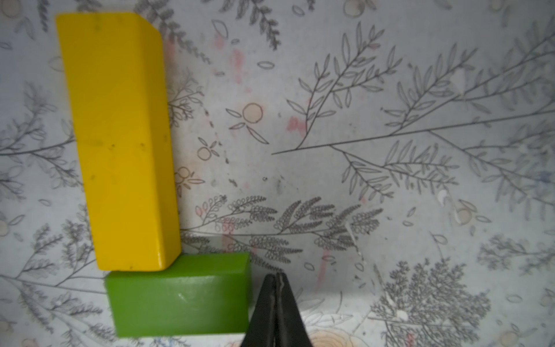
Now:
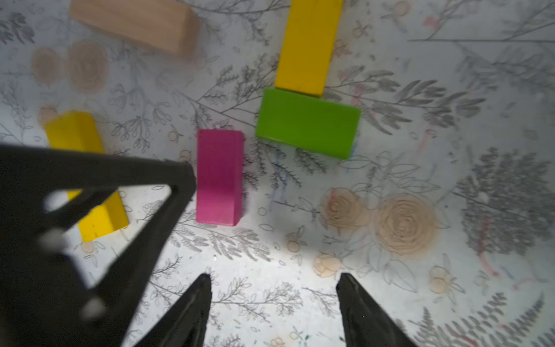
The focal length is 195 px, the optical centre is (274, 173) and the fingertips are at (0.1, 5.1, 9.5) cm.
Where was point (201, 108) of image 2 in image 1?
[27, 286]
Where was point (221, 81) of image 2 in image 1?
[41, 247]
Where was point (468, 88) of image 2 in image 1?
[360, 200]
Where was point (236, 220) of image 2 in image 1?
out of view
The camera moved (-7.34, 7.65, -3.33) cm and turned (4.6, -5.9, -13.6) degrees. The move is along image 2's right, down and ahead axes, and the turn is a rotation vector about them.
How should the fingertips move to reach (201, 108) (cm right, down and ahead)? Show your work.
Match in image 1: (27, 286)
Lens distortion: small
With the camera's turn undone = (27, 286) rotated by (-4.6, 5.9, 13.6) degrees = (47, 237)
Disparity in x = 47 − 201 = -154 px
Pixels from centre = 47 − 274 = -227 px
Depth = (focal length × move right − pixels from centre × move ahead) ÷ disparity = (195 × (-7.34) − (-227) × (-3.33)) ÷ (-154) = (-1431.3 − 755.91) ÷ (-154) = -2187.21 ÷ (-154) = 14.2 cm
Right of the camera ≈ -5.3 cm
Down from the camera ≈ -4.4 cm
Offset = (right, down, depth) − fingertips = (-5.3, -4.4, 14.2) − (0.1, 5.1, 9.5) = (-5.4, -9.5, 4.7) cm
Is that point where the fingertips would close? no
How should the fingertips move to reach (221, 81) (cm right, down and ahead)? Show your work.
Match in image 1: (41, 247)
Lens distortion: small
With the camera's turn undone = (41, 247) rotated by (-4.6, 5.9, 13.6) degrees = (69, 206)
Disparity in x = 69 − 221 = -152 px
Pixels from centre = 69 − 274 = -205 px
Depth = (focal length × move right − pixels from centre × move ahead) ÷ disparity = (195 × (-7.34) − (-205) × (-3.33)) ÷ (-152) = (-1431.3 − 682.65) ÷ (-152) = -2113.95 ÷ (-152) = 13.9 cm
Right of the camera ≈ -3.8 cm
Down from the camera ≈ -6.1 cm
Offset = (right, down, depth) − fingertips = (-3.8, -6.1, 13.9) − (0.1, 5.1, 9.5) = (-3.9, -11.2, 4.4) cm
Is that point where the fingertips would close? no
